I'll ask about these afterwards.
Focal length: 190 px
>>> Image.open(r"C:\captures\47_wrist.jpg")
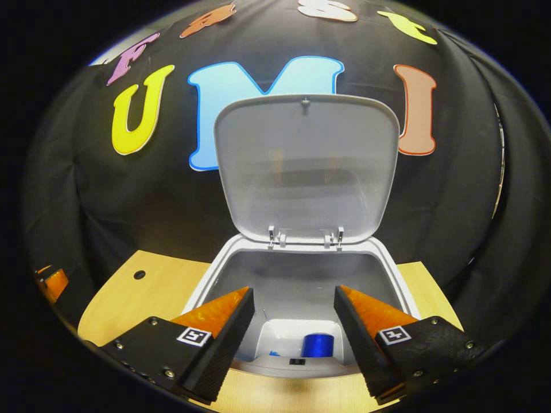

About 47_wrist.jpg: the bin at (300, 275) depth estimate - 26.8 cm
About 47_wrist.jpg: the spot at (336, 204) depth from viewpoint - 20.1 cm
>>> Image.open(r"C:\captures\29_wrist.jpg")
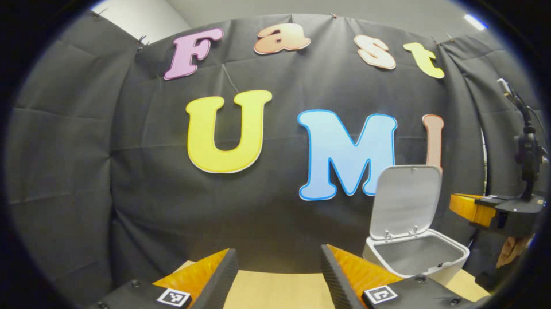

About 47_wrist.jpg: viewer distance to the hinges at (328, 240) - 22.7 cm
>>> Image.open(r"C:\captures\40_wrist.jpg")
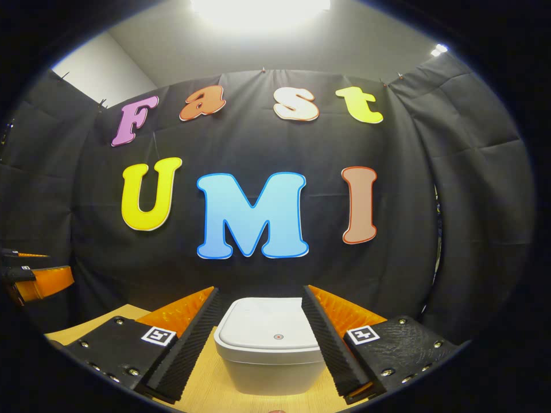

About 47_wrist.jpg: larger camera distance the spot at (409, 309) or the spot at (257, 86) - The spot at (257, 86)
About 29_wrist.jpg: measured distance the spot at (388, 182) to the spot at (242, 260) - 63.3 cm
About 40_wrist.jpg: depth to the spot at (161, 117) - 61.7 cm
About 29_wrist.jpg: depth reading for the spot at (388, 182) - 37.7 cm
